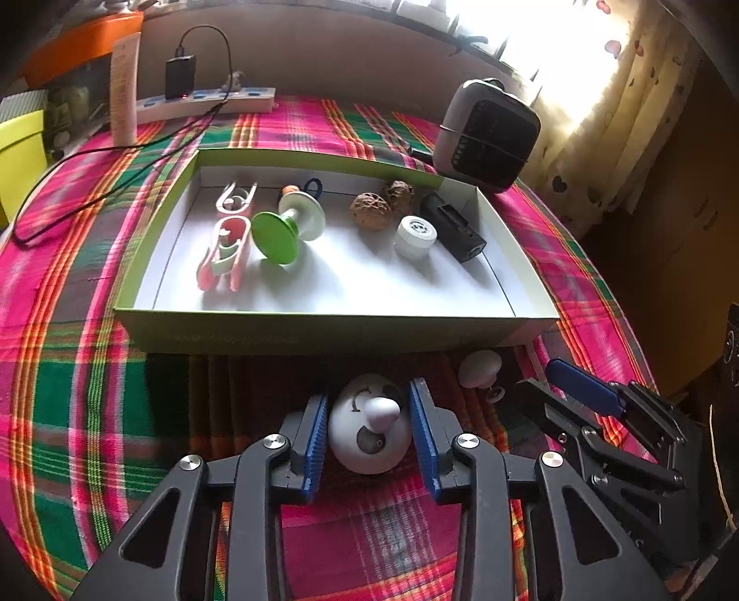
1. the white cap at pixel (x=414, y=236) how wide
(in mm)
Probably around 26 millimeters.
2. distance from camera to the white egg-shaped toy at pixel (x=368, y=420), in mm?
Maybe 102 millimeters.
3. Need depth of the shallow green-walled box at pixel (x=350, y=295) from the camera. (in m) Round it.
The camera is 0.16 meters from the shallow green-walled box at pixel (x=350, y=295).
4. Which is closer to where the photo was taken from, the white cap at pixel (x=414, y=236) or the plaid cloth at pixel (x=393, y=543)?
I'd say the plaid cloth.
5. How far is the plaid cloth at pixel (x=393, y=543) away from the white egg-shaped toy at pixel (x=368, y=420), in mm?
Estimated: 62 millimeters.
